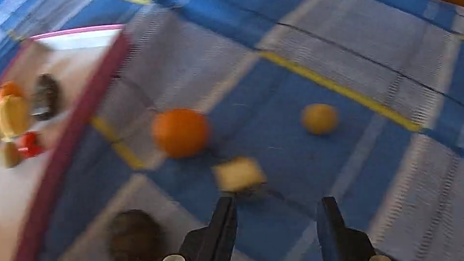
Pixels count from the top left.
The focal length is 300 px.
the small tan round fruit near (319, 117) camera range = 229 mm
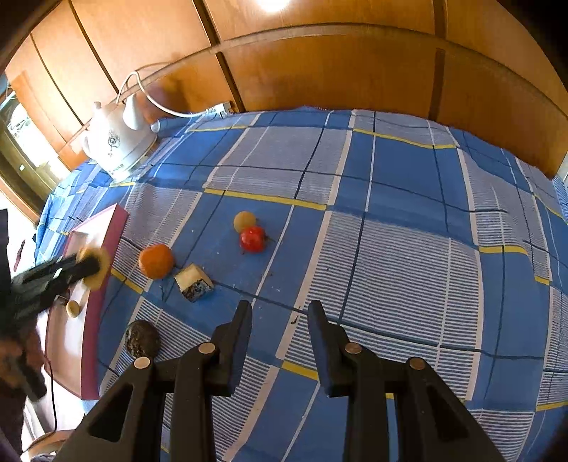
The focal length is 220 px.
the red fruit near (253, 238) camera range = 203 mm
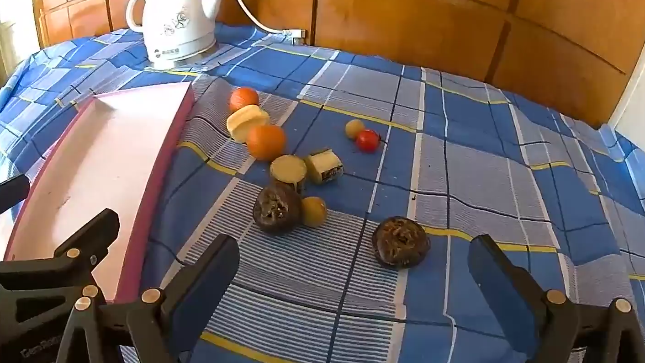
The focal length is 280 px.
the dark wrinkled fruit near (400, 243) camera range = 209 mm
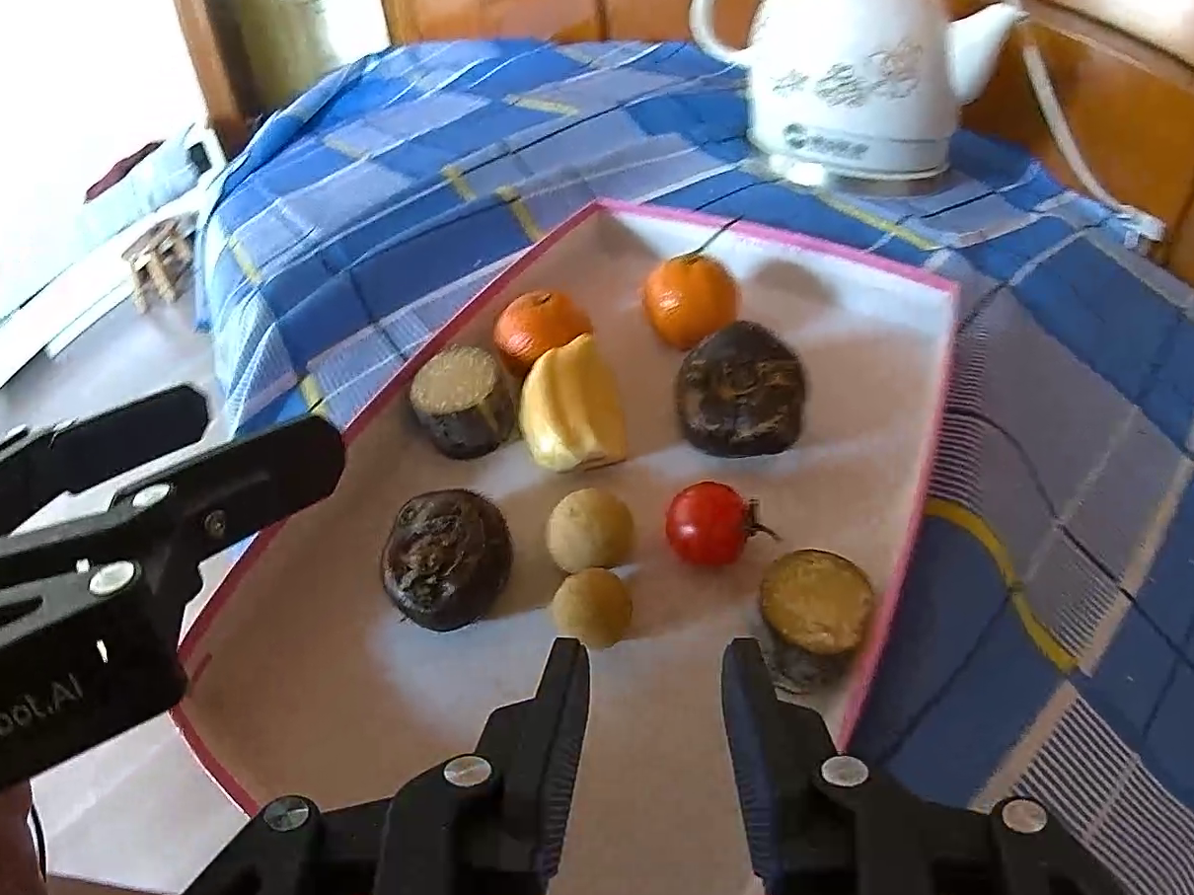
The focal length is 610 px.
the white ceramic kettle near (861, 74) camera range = 285 mm
